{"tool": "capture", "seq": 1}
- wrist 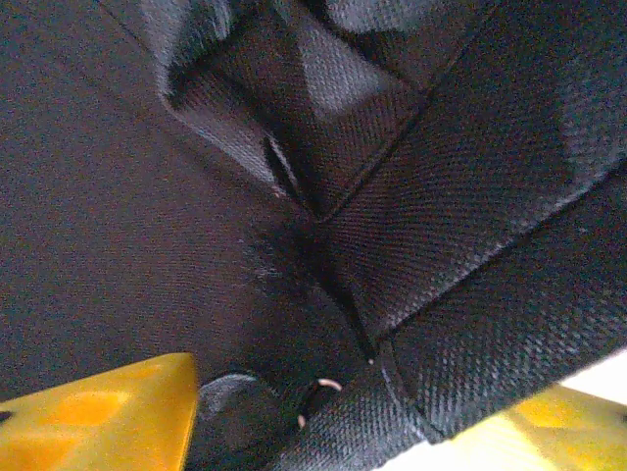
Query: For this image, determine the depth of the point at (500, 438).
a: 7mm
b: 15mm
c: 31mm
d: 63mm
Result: d
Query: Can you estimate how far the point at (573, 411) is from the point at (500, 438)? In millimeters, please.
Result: 15mm
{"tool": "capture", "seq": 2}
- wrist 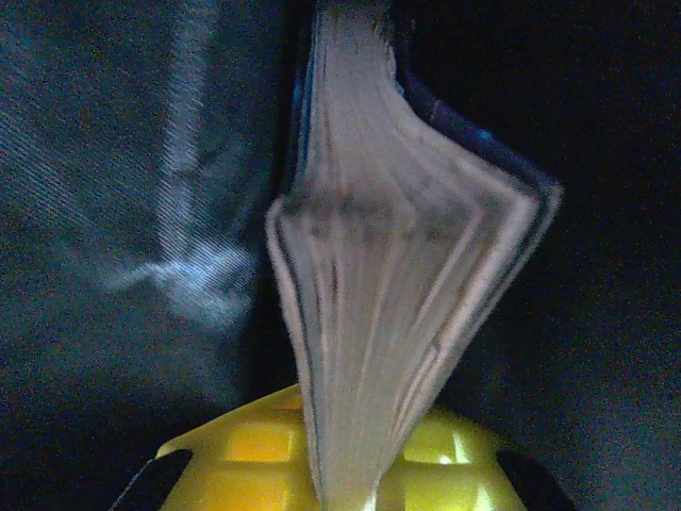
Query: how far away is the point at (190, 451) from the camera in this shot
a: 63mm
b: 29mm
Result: a
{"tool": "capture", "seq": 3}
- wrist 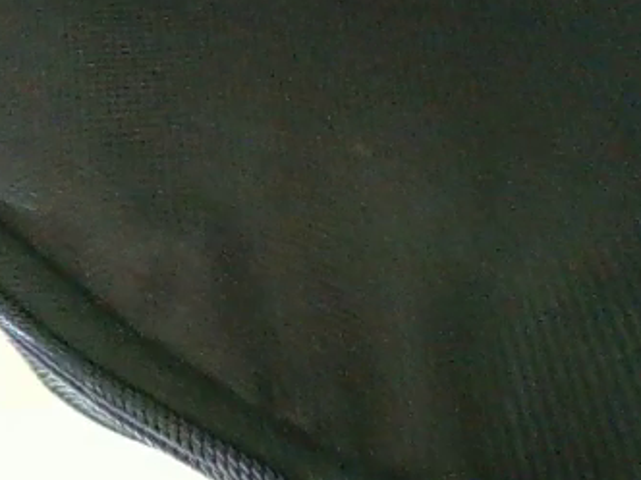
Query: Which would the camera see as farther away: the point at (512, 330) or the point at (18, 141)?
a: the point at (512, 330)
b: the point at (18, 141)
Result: b
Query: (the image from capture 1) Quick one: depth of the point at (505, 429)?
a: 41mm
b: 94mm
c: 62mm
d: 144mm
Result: c
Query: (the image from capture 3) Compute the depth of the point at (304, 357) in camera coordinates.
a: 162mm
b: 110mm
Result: a
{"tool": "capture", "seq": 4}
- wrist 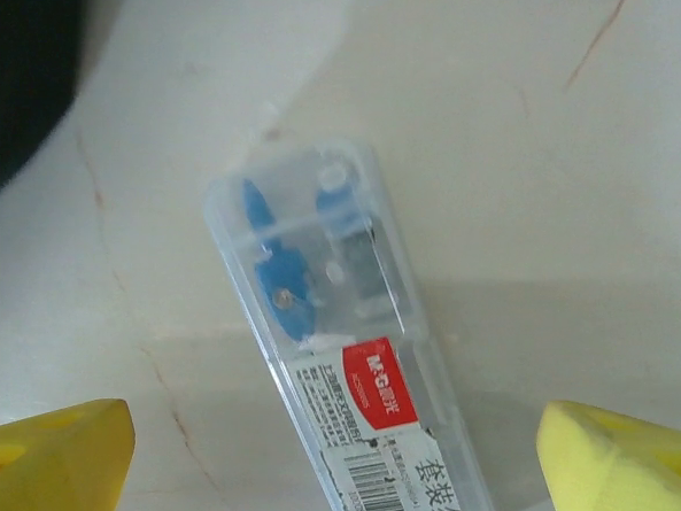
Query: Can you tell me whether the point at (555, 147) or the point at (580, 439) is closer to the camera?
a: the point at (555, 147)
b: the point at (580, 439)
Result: b
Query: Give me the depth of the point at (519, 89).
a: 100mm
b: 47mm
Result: a
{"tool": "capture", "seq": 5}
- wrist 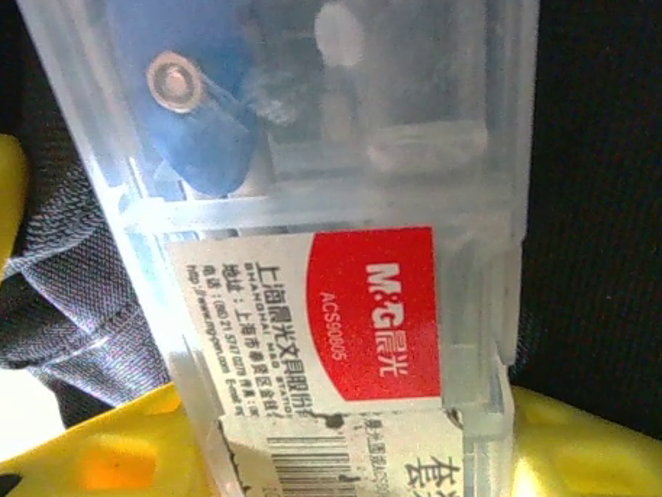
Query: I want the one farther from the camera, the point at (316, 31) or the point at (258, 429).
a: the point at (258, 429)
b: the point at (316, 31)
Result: a
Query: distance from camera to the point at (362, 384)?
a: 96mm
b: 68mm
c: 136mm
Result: b
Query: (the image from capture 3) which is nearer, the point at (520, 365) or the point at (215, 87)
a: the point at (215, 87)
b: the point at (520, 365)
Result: b
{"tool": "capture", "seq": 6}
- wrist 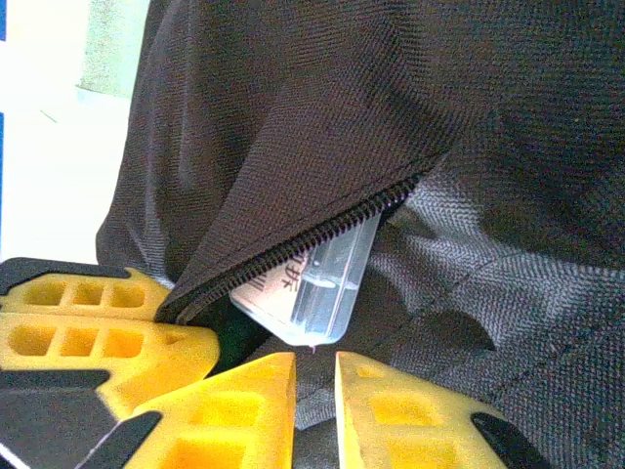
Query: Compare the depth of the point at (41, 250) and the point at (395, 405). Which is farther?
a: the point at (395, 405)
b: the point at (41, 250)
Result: b
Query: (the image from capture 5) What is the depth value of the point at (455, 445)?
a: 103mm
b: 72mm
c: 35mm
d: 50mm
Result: b
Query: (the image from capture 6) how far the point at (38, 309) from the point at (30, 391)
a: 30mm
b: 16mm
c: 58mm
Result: a
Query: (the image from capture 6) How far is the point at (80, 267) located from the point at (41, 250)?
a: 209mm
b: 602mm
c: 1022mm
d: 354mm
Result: b
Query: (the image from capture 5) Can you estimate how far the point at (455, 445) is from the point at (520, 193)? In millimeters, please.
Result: 35mm
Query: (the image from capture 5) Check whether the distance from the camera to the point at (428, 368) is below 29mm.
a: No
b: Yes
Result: a
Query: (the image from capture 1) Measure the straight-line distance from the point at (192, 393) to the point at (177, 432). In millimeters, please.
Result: 10mm
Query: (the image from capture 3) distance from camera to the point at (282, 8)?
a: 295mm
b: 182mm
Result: b
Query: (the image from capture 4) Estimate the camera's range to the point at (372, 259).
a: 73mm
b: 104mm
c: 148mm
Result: b
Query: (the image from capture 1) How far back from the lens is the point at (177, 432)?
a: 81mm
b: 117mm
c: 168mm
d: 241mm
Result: a
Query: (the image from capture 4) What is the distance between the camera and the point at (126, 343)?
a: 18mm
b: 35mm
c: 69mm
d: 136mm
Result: d
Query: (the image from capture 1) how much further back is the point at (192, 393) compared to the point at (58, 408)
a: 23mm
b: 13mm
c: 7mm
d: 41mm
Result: a
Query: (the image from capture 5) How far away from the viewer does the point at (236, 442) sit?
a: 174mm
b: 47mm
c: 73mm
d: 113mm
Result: c
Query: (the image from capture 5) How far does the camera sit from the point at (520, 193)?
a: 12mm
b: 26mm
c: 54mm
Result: c
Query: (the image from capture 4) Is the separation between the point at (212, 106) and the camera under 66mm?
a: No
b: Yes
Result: a
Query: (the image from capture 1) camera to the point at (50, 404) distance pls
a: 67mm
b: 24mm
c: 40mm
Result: a
